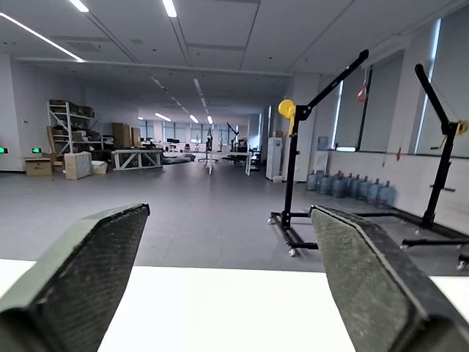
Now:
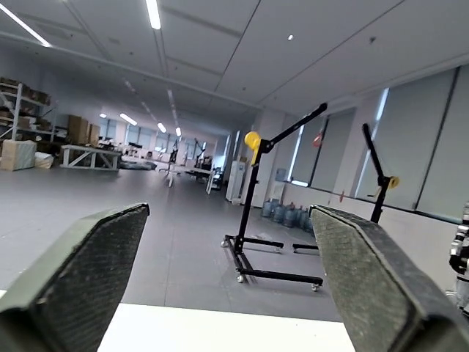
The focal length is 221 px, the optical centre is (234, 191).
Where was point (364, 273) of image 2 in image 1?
on the gripper
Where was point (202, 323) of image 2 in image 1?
[261, 282]
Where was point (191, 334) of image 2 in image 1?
[251, 291]
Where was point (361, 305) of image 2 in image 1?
on the gripper
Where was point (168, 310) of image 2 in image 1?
[226, 272]
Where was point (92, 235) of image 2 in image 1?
on the gripper
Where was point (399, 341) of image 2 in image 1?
on the gripper
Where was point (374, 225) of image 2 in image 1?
on the gripper
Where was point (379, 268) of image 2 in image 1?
on the gripper
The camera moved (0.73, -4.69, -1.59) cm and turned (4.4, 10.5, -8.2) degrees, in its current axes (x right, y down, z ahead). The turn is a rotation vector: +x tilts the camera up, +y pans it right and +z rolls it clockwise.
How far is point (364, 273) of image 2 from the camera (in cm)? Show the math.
In image 1: it moves with the camera, so can't triangulate
Depth ≈ 6.3 cm
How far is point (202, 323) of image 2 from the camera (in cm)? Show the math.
In image 1: (261, 282)
Lens distortion: small
With the camera's turn undone = (261, 282) rotated by (-4.4, -10.5, 8.2) degrees = (206, 303)
Disparity in y = 303 − 323 = -20 px
Pixels from centre = 303 − 191 = 112 px
Depth = (focal length × move down − pixels from centre × move ahead) ÷ disparity = (221 × (-4.69) − 112 × (-1.59)) ÷ (-20) = (-1036.49 − (-178.08)) ÷ (-20) = -858.41 ÷ (-20) = 42.9 cm
